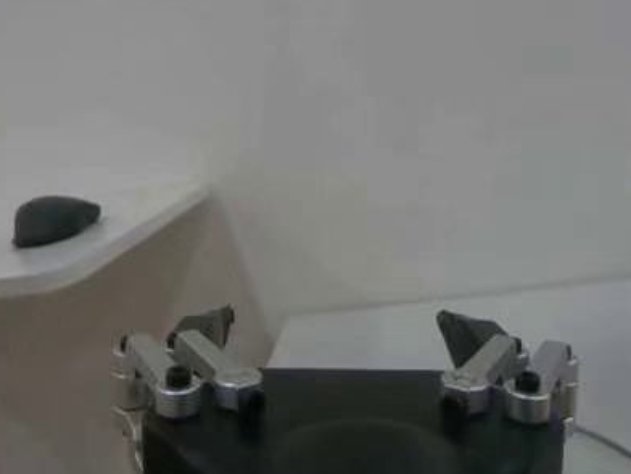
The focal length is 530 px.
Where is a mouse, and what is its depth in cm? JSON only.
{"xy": [52, 216], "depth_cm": 49.9}
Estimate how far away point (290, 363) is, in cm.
62.7
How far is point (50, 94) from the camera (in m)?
0.708
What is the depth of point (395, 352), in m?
0.610
